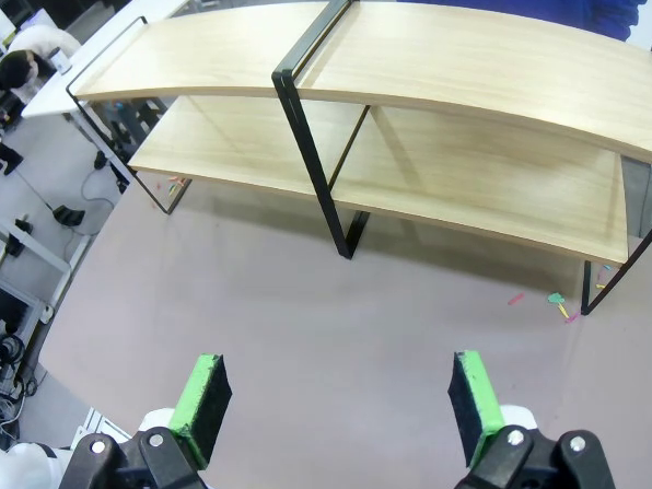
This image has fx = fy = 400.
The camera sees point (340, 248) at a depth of 0.626 m.
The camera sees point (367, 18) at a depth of 0.408 m.
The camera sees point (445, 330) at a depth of 0.552 m.
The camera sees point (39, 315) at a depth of 1.828 m.
